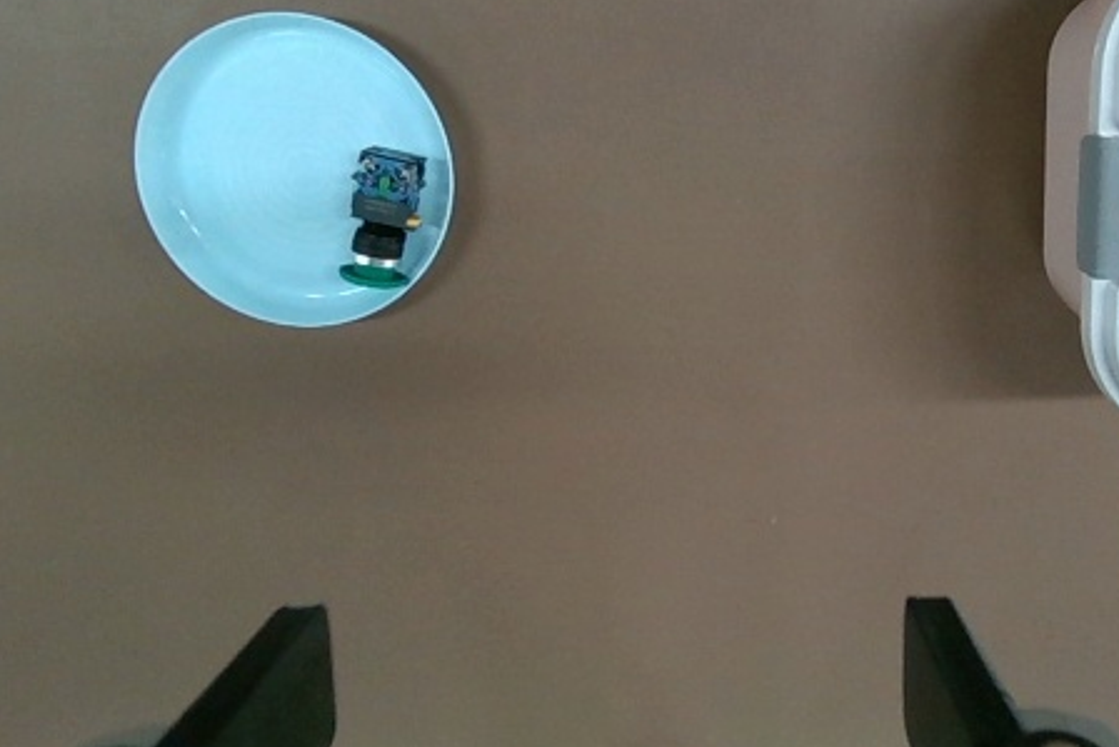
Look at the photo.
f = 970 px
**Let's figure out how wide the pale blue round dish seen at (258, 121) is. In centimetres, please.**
approx. 18.5 cm

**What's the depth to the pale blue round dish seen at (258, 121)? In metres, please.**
approx. 0.568 m

